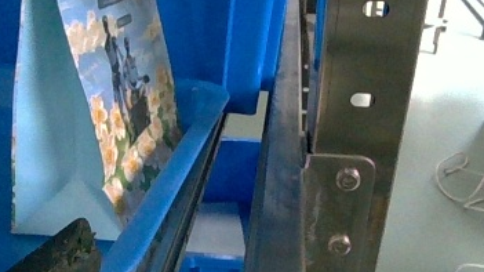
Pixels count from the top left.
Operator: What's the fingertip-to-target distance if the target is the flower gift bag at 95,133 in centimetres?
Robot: 17.6 cm
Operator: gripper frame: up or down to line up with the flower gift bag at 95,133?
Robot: down
